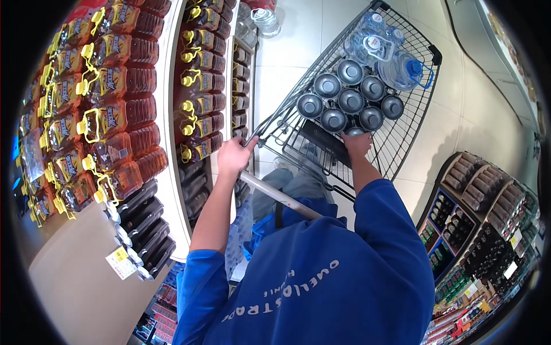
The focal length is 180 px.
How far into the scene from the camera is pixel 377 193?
34.5 centimetres

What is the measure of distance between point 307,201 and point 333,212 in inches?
3.81

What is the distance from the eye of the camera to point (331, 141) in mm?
683

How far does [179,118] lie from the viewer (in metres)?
0.793

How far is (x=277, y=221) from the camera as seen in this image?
1.810ft

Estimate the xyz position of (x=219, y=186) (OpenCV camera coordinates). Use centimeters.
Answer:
(-14.7, 1.5, 40.2)

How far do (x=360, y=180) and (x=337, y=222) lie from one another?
5.26 inches

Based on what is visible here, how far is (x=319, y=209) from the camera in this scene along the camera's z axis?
1.861 feet

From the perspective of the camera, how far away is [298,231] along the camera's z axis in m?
0.365

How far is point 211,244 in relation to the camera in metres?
0.329

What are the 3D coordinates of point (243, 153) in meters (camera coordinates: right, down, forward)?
(-0.097, -0.066, 0.436)

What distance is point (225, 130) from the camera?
2.896 feet

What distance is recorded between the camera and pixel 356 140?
0.606 meters

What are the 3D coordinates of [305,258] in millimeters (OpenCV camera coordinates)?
(42, 138, 291)

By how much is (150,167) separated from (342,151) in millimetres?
691
